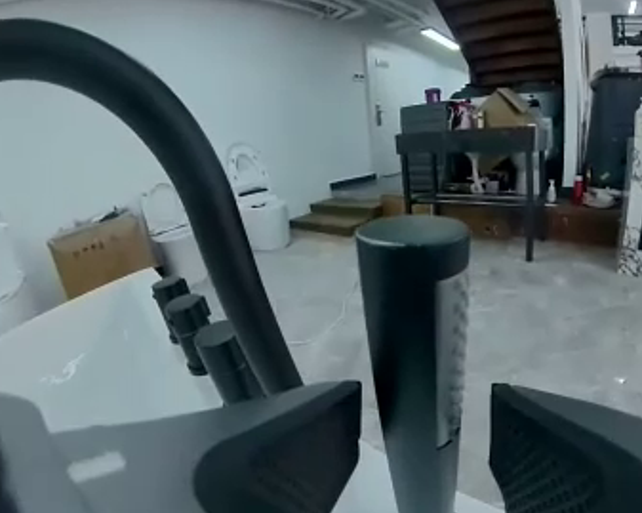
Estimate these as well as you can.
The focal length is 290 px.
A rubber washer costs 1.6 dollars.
For pixel x=416, y=159 and the spout @ x=206, y=185, which is farther from the camera?
pixel x=416, y=159
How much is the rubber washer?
The rubber washer costs 1.6 dollars.
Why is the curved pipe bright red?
It isn't red; it's black.
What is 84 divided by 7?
84 divided by 7 is 12.
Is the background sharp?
No, the background looks rather soft and slightly blurry.
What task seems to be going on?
Gripping or placing a black handheld shower
